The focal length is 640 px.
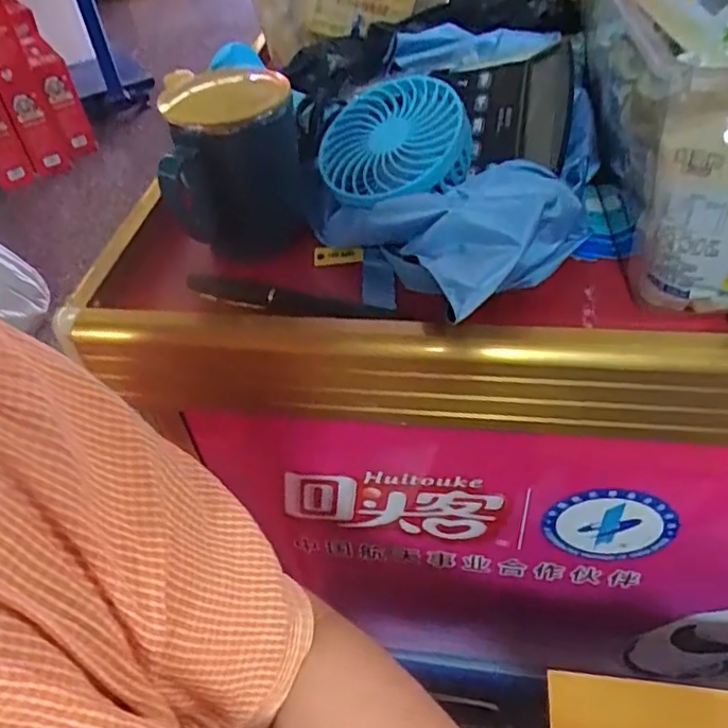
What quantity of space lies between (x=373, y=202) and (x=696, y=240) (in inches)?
7.24

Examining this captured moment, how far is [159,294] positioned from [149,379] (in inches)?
2.76

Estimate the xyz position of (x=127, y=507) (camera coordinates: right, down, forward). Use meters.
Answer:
(-0.094, 0.057, 0.255)

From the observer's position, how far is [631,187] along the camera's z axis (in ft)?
1.340

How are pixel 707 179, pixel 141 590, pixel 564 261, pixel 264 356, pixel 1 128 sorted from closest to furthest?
1. pixel 141 590
2. pixel 707 179
3. pixel 264 356
4. pixel 564 261
5. pixel 1 128

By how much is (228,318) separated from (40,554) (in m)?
0.182

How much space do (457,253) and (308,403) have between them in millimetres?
122

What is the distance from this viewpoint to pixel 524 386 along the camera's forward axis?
342 mm

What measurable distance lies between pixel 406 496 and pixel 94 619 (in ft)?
0.882

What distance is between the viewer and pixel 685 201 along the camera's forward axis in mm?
314

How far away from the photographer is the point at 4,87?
5.155ft

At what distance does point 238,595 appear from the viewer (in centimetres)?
29.8

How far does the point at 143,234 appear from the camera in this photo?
0.404 meters

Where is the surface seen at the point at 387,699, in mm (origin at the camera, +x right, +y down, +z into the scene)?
(11, 156, 298)

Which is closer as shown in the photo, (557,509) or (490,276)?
(490,276)

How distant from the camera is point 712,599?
0.502 m

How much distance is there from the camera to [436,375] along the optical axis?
347 mm

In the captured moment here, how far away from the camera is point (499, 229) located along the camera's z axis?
0.333 meters

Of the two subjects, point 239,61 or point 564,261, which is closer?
point 564,261

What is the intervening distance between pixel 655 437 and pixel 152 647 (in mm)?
279

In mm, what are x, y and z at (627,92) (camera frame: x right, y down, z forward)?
(158, -163, 386)

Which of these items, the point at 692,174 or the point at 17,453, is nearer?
the point at 17,453

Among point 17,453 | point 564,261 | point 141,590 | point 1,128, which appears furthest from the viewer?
point 1,128
